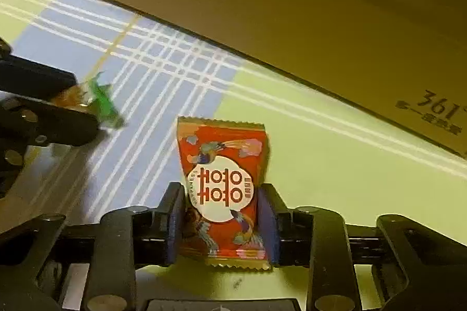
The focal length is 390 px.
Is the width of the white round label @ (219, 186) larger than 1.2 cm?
yes
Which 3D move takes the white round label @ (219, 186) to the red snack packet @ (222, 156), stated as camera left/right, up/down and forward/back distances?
right 0 cm; up 1 cm; forward 1 cm
